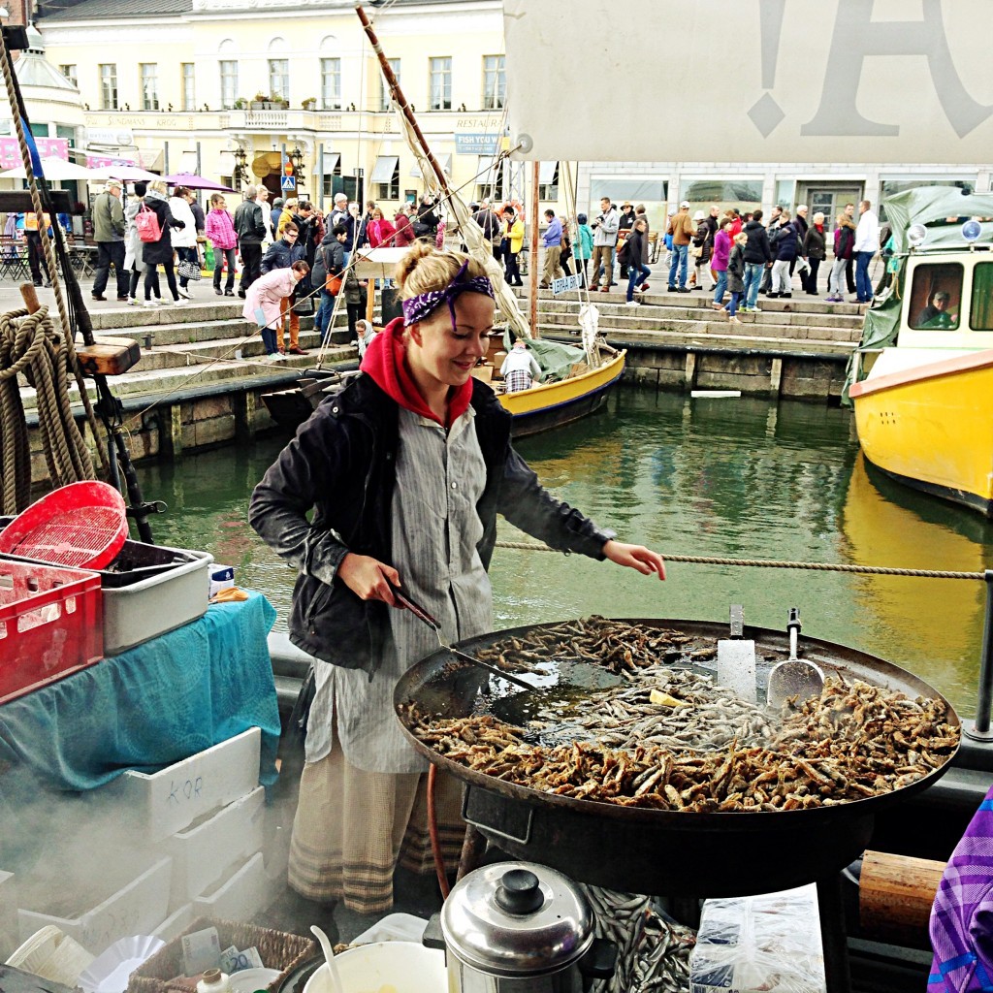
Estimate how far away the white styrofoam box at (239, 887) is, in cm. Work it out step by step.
Edge pixels: (193, 913), (263, 860)
True size ~ 27.4 cm
Size in pixels = sqrt((263 - 193)**2 + (913 - 860)**2) = 88 px
Focal length ~ 1010 px
Distance = focal length * true size / size in pixels = 1010 * 27.4 / 88 = 314.5 cm
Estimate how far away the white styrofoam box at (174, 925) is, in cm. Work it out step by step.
Edge pixels: (154, 935), (194, 906)
True size ~ 15.0 cm
Size in pixels = sqrt((194 - 154)**2 + (935 - 906)**2) = 49 px
Distance = focal length * true size / size in pixels = 1010 * 15.0 / 49 = 309.2 cm
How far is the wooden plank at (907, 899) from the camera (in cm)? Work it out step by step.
Edge pixels: (904, 856), (888, 941)
True size ~ 22.9 cm
Size in pixels = sqrt((904 - 888)**2 + (941 - 856)**2) = 86 px
Distance = focal length * true size / size in pixels = 1010 * 22.9 / 86 = 268.9 cm
